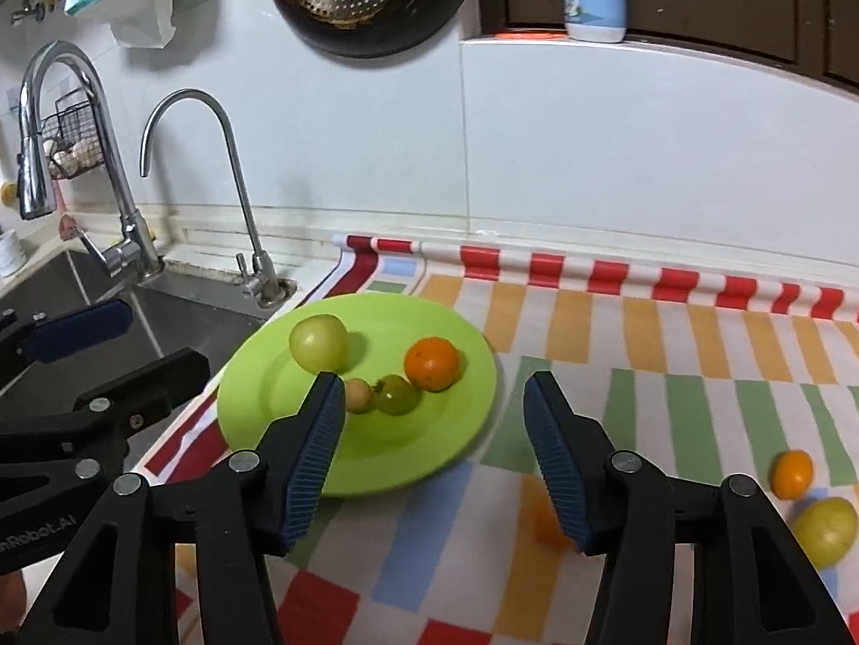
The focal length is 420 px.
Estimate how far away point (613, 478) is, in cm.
7.1
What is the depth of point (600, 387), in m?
0.309
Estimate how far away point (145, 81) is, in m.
0.494
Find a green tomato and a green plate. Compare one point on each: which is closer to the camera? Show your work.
Green tomato: pixel (320, 338), depth ≈ 31.8 cm
Green plate: pixel (384, 452), depth ≈ 26.1 cm
Comparison: 26.1 < 31.8
Closer to the camera: green plate
